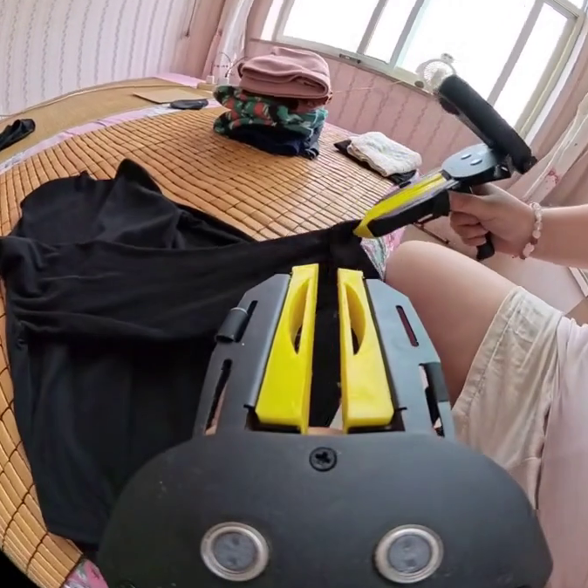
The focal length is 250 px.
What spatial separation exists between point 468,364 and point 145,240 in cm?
47.5

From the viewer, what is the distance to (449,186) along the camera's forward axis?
192mm

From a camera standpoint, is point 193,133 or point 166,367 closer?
point 166,367

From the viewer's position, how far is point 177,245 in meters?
0.337

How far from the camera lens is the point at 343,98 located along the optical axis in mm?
1354

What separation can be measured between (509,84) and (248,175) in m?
1.860

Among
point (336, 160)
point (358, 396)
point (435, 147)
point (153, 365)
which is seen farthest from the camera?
point (435, 147)

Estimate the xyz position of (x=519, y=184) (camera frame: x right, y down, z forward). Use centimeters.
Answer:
(138.3, -65.3, 98.8)

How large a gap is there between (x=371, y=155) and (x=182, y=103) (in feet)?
2.698

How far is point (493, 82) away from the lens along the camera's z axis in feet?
2.745

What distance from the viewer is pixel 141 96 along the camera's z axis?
81.1cm

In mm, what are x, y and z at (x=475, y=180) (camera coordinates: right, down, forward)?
(175, -109, 178)

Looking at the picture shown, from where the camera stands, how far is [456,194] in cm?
19.7

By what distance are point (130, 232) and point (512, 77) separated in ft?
6.994

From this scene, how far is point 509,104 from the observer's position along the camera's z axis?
87.6 centimetres

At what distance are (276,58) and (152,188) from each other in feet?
1.876

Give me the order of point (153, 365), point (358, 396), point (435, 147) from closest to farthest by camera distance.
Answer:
point (358, 396)
point (153, 365)
point (435, 147)

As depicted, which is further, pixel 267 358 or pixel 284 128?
pixel 284 128

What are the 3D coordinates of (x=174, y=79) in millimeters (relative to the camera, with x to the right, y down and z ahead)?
(-871, -1358, 1133)

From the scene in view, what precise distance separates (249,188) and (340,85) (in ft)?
5.050

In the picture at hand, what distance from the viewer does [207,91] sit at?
1.036m

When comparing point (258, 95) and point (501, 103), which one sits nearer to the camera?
point (258, 95)

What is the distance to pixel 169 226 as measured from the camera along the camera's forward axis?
34.1 centimetres
